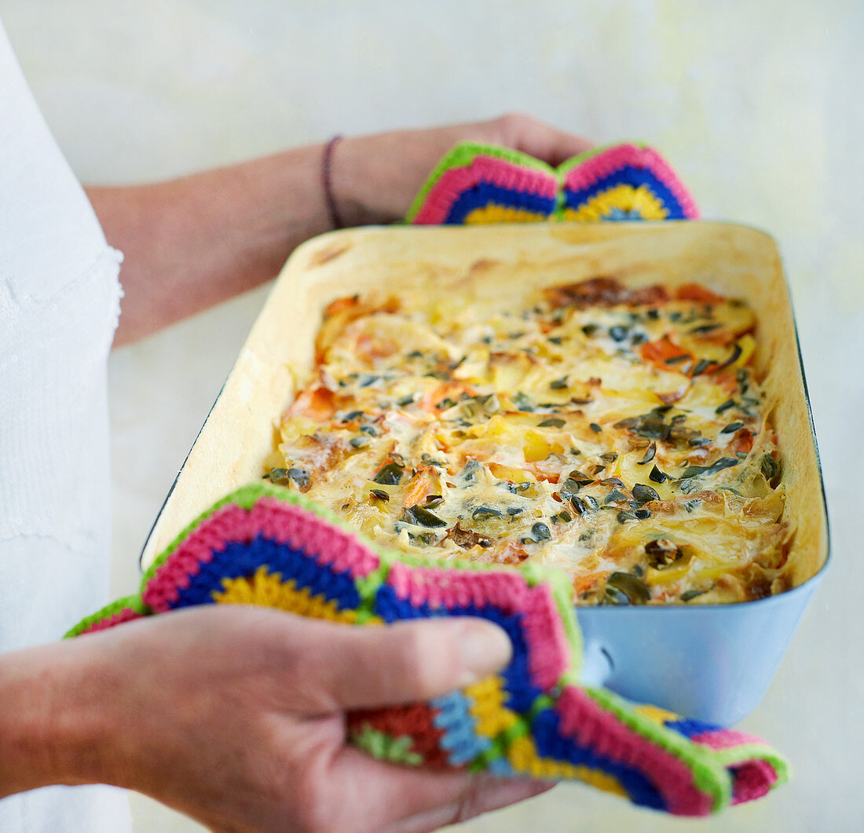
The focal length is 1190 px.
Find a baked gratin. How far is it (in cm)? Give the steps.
Position in the image: (553, 436)
Edges: (298, 393), (777, 476)
Apparent size = sqrt((777 - 298)^2 + (476 - 393)^2) = 486 px
Real size: about 20.8 cm
Depth = focal length * real size / apparent size = 1190 * 20.8 / 486 = 50.9 cm
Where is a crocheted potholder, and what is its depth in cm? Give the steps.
Position in the image: (481, 712)
Edges: (181, 536), (761, 795)
Apparent size = sqrt((761 - 181)^2 + (795 - 536)^2) = 635 px
Real size: about 19.8 cm
Depth = focal length * real size / apparent size = 1190 * 19.8 / 635 = 37.1 cm
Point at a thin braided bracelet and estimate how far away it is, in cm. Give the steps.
Position in the image: (328, 183)
Edges: (330, 139), (334, 228)
Apparent size = sqrt((334 - 330)^2 + (228 - 139)^2) = 89 px
Real size: about 4.9 cm
Depth = focal length * real size / apparent size = 1190 * 4.9 / 89 = 65.5 cm
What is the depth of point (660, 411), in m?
0.520
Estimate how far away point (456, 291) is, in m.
0.625
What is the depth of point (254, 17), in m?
0.747
